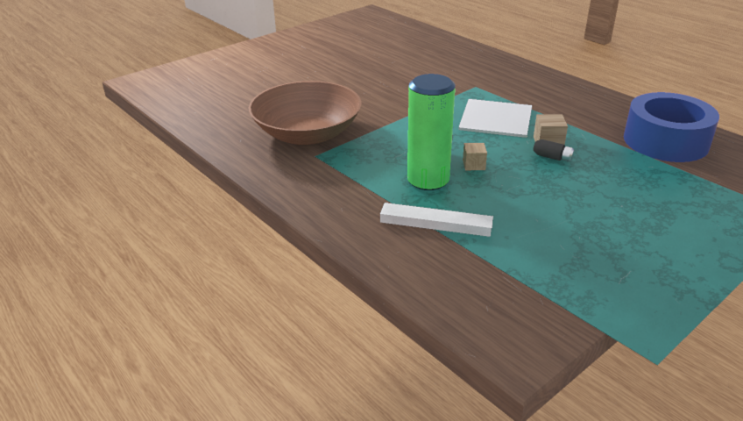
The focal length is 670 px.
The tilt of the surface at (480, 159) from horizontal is 90 deg.
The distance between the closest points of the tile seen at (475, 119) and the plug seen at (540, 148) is 1.5 inches.
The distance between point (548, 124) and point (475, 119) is 4.6 inches.
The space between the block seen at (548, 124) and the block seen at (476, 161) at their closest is 3.3 inches.
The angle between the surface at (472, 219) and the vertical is 90 deg.
